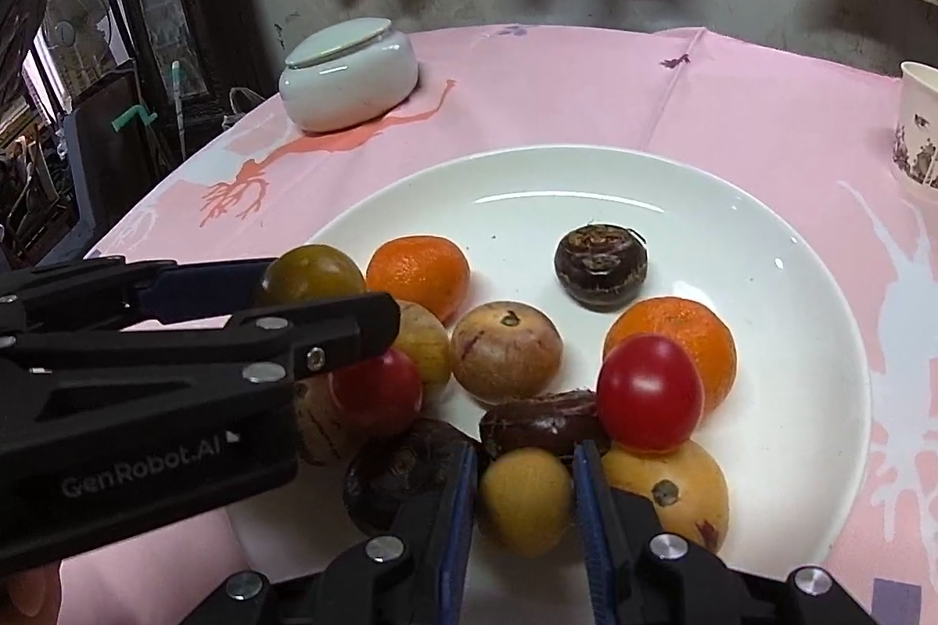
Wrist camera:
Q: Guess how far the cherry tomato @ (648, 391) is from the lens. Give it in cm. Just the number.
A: 11.9
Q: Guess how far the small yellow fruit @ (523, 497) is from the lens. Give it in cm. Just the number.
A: 11.0
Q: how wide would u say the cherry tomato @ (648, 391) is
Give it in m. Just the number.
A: 0.029
